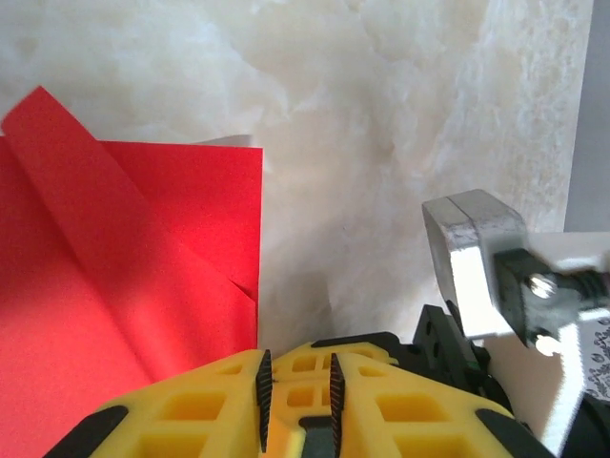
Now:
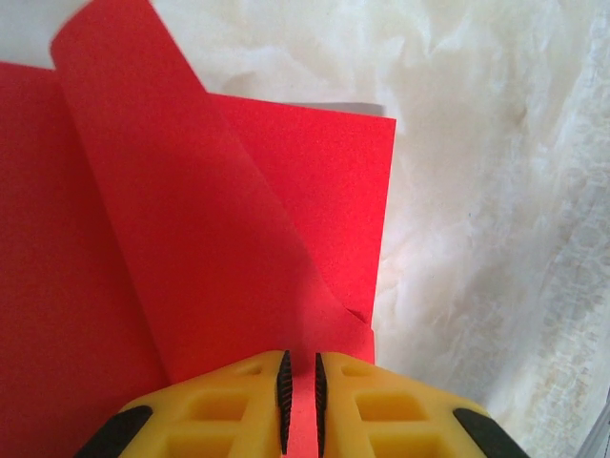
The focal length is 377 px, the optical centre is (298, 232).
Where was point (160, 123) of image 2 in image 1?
[77, 175]
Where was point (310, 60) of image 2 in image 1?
[185, 128]
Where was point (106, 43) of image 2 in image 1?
[42, 133]
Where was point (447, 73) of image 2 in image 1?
[307, 126]
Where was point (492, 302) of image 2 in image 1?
[379, 297]
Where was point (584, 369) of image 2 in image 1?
hidden
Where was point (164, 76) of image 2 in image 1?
[79, 148]
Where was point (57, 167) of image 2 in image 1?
[13, 202]
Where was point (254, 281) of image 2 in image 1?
[148, 272]
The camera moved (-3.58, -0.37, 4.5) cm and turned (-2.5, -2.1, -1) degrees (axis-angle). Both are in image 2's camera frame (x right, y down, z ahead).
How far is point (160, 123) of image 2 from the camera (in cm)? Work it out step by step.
In image 1: (77, 175)
Lens distortion: small
Without the rotation = (77, 175) rotated by (2.5, 2.1, 1) degrees = (95, 156)
Disparity in x = 95 - 160 = -65 px
Pixels from centre = 95 - 298 = -203 px
Depth = (focal length * move right - pixels from centre * move ahead) / disparity = (377 * (-3.58) - (-203) * 4.5) / (-65) = (-1349.66 - (-913.5)) / (-65) = -436.16 / (-65) = 6.7 cm
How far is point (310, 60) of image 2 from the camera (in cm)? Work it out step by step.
In image 1: (185, 128)
Lens distortion: small
Without the rotation = (185, 128) rotated by (2.5, 2.1, 1) degrees = (200, 109)
Disparity in x = 200 - 310 = -110 px
Pixels from centre = 200 - 298 = -98 px
Depth = (focal length * move right - pixels from centre * move ahead) / disparity = (377 * (-3.58) - (-98) * 4.5) / (-110) = (-1349.66 - (-441)) / (-110) = -908.66 / (-110) = 8.3 cm
